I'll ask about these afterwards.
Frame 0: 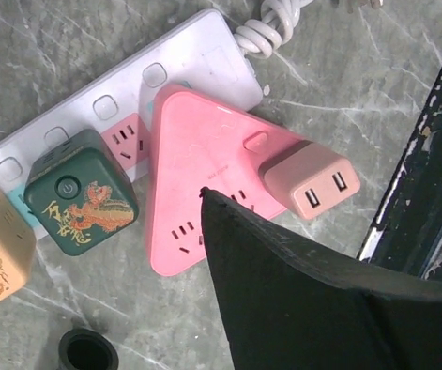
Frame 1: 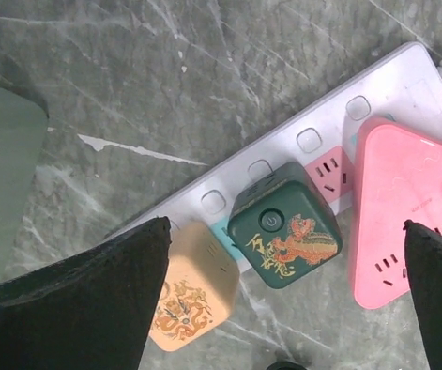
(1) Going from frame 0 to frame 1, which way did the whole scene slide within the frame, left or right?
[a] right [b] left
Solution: [a]
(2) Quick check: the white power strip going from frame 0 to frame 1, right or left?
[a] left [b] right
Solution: [b]
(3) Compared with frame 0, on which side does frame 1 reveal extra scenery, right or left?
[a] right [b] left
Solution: [b]
